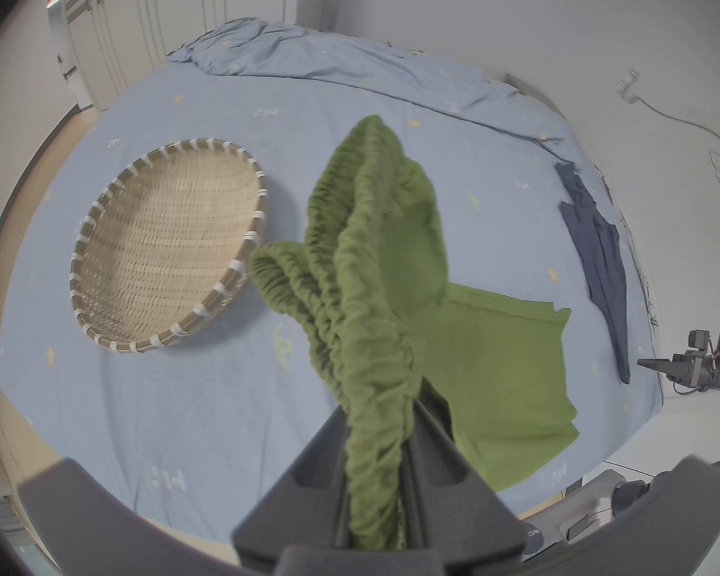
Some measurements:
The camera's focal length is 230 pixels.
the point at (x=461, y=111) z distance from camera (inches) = 18.9
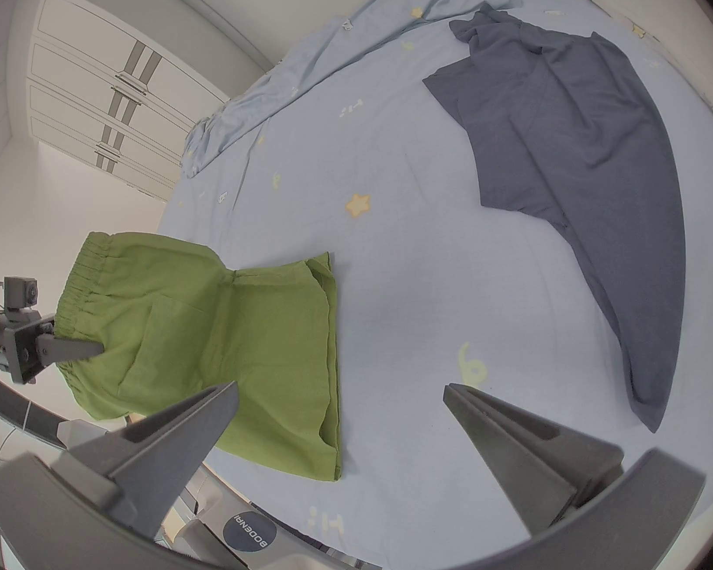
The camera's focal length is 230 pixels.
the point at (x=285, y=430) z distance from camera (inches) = 8.8
